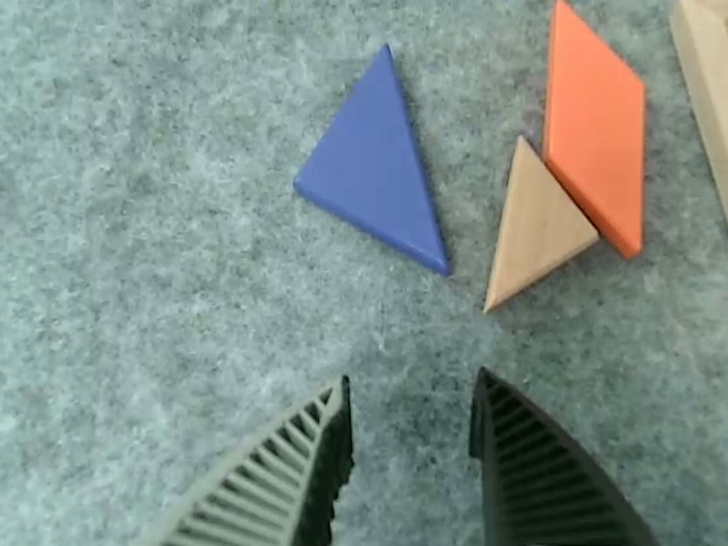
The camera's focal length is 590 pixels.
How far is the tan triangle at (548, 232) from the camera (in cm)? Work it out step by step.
Physical size ≈ 2.5 cm
Opposite edges: (501, 223), (594, 242)
Apparent size = sqrt((594 - 501)^2 + (242 - 223)^2) = 95 px
Depth = focal length * physical size / apparent size = 590 * 2.5 / 95 = 15.5 cm
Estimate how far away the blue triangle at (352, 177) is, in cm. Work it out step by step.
Physical size ≈ 3.4 cm
Opposite edges: (300, 193), (422, 158)
Apparent size = sqrt((422 - 300)^2 + (193 - 158)^2) = 127 px
Depth = focal length * physical size / apparent size = 590 * 3.4 / 127 = 15.8 cm
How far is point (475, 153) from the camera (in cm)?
17.3
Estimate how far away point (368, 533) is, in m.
0.152
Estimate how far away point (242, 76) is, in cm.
17.7
